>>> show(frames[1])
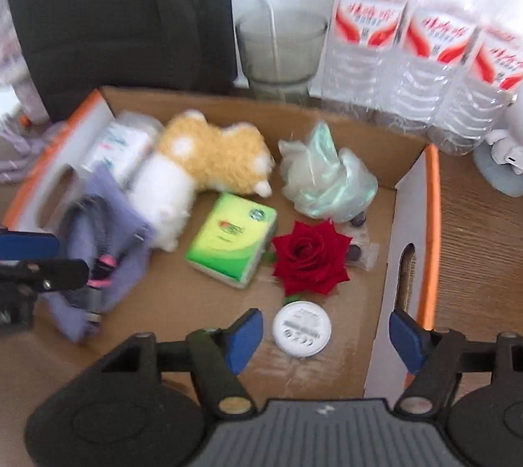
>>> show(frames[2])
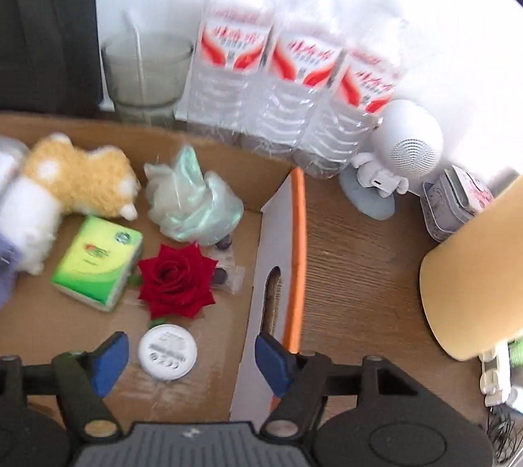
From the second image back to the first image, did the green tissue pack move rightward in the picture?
Yes.
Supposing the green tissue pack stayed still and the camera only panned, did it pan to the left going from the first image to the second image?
No.
